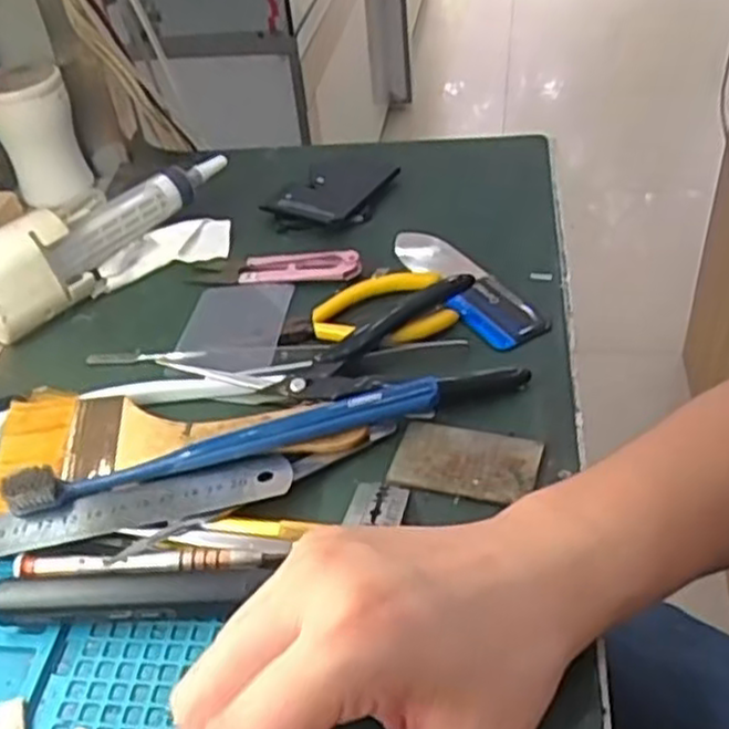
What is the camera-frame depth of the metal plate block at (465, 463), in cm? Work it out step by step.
Opposite edges: (397, 449), (537, 477)
Real span parallel to the image plane ≈ 6.0 cm
Span in pixels = √((537 − 397)² + (477 − 449)²) = 143 px
Focal length ≈ 820 px
Distance from the camera = focal length × real span / span in pixels = 820 × 6.0 / 143 = 34.4 cm
